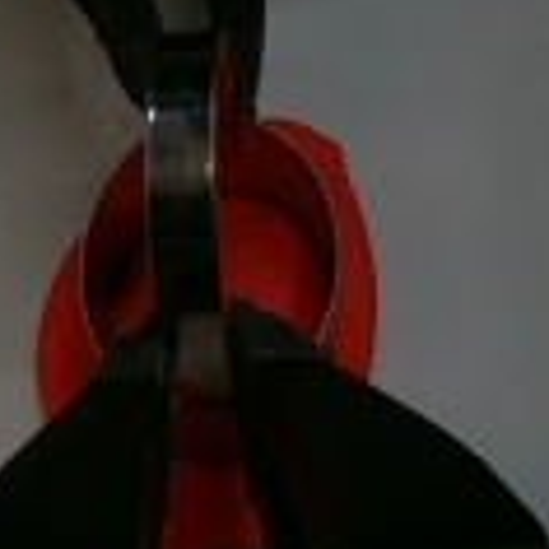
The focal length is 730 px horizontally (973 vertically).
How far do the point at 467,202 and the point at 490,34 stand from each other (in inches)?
1.65

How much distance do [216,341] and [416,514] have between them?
0.06 meters

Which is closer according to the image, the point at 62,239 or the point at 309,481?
the point at 309,481

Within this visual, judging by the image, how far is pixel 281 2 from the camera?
0.22m

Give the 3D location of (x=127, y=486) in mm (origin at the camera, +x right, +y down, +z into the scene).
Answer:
(-18, 19, 86)

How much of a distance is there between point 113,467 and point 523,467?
11.2cm

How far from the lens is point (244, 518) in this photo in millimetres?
159

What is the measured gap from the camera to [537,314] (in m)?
0.18

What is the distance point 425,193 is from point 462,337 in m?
0.03

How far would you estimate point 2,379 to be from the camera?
0.586ft

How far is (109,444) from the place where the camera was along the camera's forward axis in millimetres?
95

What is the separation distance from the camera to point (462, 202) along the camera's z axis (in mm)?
195

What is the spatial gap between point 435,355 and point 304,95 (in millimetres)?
66

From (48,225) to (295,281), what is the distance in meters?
0.07

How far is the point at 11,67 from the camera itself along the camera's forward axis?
213mm

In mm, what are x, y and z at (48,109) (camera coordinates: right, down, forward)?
(-66, -37, 207)

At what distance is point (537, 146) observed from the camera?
20.0 cm

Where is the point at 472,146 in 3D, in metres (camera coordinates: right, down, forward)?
(0.051, -0.025, 0.201)

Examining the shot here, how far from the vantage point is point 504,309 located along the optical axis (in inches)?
7.28
